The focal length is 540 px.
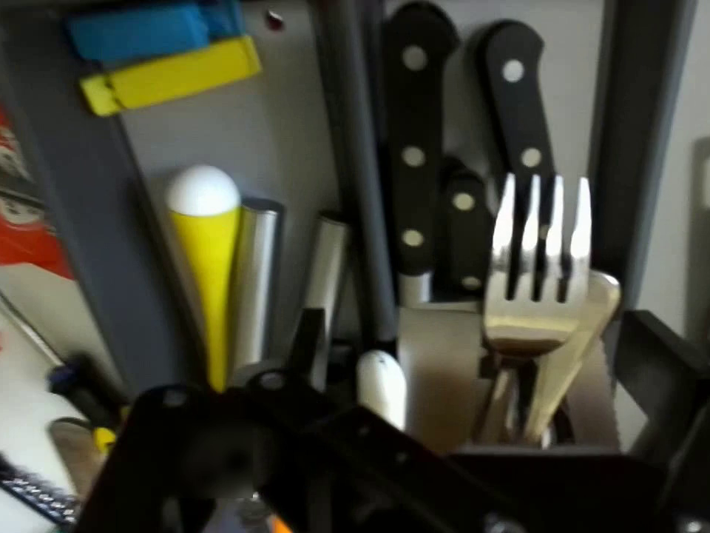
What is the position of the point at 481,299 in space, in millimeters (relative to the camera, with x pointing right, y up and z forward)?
(54, -14, 232)

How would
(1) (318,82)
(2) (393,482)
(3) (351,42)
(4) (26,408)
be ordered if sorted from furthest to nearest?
1. (4) (26,408)
2. (1) (318,82)
3. (3) (351,42)
4. (2) (393,482)

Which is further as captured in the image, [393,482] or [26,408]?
[26,408]

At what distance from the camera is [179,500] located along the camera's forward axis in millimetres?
87

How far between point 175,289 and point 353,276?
8.5cm

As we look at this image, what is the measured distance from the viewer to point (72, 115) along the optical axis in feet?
0.654

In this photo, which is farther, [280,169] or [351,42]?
[280,169]

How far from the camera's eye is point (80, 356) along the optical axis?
298mm

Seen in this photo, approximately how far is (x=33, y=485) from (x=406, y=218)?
12.42 inches

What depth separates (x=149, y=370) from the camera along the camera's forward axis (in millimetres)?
249

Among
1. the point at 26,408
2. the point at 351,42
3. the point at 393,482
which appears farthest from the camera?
the point at 26,408

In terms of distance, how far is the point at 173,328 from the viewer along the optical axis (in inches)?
10.26

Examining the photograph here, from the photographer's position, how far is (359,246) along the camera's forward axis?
0.754 ft

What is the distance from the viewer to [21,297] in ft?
0.913

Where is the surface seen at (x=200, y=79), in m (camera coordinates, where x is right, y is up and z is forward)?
(-0.055, 0.067, 0.196)

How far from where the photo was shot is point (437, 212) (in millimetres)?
210

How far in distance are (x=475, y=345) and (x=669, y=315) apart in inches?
4.06

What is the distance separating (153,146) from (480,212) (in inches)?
5.22

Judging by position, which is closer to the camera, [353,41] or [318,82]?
[353,41]

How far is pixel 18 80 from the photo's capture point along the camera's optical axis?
179 mm

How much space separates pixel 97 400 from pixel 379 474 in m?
0.258

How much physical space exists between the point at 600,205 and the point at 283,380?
6.53 inches

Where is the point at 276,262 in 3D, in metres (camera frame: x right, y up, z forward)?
(-0.034, 0.002, 0.237)
